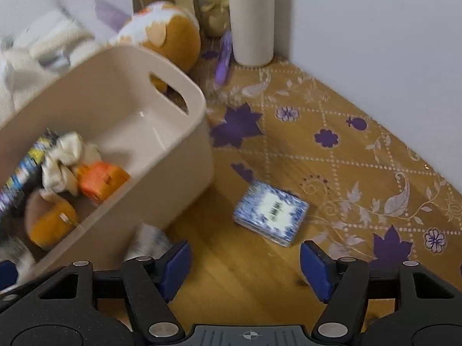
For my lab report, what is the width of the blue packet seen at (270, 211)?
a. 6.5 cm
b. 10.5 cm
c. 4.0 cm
a

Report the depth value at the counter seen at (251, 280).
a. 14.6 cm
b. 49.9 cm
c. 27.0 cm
c

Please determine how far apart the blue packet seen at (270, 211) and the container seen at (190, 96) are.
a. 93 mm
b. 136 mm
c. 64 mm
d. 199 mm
b

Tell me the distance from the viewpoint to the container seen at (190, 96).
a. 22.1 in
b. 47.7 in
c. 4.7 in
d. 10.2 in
d

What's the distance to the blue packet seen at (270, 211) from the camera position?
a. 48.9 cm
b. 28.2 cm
b

